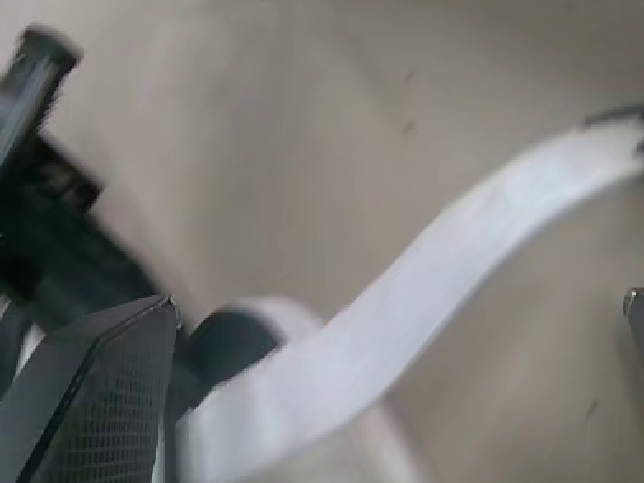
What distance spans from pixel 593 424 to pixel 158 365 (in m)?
0.083

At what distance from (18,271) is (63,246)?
16 mm

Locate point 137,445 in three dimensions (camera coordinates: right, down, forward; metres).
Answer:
(-0.023, 0.026, 0.081)

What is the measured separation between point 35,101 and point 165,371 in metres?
0.110

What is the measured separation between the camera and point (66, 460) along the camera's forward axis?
0.063m

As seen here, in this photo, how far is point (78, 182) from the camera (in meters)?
0.210

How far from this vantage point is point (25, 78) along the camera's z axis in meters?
0.176

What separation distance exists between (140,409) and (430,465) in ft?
0.279

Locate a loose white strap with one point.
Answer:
(480, 251)

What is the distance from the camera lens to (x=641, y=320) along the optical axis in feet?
0.315

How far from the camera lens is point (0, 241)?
19.9 cm

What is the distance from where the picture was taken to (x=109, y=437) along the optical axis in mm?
72

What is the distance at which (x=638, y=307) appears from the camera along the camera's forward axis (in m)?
0.097

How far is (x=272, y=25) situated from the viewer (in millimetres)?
256

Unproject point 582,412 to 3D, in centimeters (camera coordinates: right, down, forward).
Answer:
(5.1, 3.4, 12.3)
